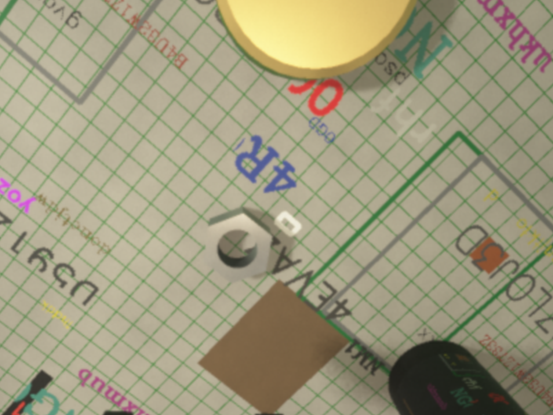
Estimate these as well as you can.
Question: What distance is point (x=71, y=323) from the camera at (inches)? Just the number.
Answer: 10.4

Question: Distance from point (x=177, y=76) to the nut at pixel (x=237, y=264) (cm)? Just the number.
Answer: 9.8

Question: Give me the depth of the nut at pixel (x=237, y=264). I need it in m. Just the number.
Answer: 0.254

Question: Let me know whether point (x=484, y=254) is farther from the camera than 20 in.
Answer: no

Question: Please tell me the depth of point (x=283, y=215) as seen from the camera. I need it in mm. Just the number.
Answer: 261

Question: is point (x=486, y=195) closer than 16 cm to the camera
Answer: no

